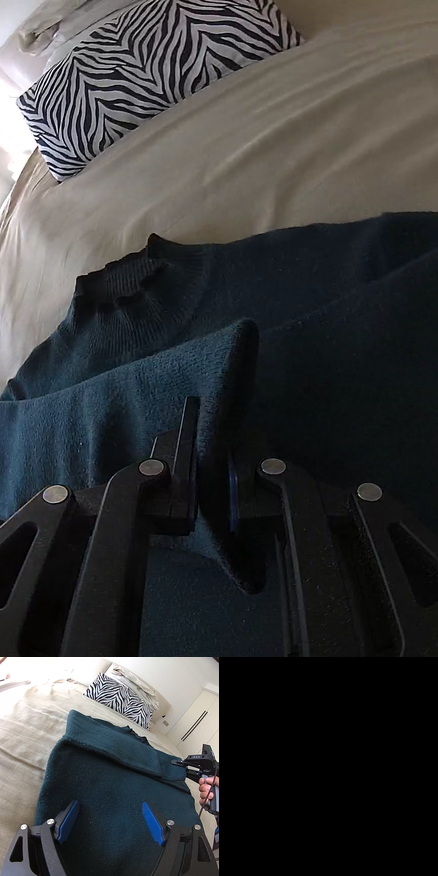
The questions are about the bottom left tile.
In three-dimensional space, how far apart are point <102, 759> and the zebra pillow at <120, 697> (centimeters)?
72.4cm
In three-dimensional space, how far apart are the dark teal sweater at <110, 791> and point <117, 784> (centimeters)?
2.1cm
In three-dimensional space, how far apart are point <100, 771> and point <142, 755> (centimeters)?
14.3cm
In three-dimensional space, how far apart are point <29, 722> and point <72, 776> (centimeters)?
14.4cm
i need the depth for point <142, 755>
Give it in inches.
10.0in
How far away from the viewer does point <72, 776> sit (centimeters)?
12.6cm
